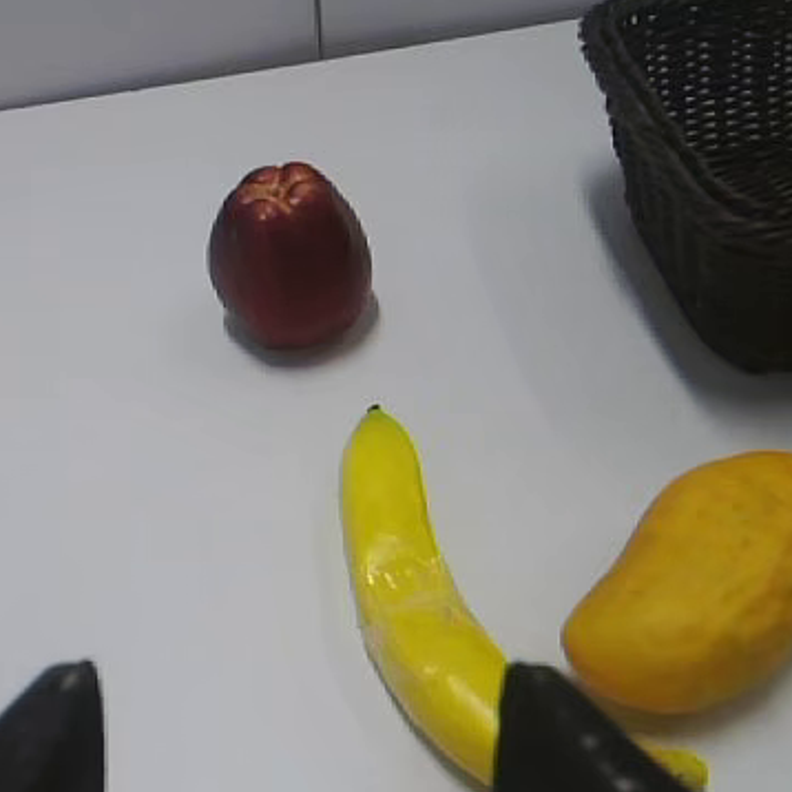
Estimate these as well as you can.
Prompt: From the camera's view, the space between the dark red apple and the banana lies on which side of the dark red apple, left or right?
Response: right

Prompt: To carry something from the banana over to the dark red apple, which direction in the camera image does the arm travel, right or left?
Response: left

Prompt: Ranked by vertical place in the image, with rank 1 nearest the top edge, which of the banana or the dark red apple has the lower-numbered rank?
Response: the dark red apple

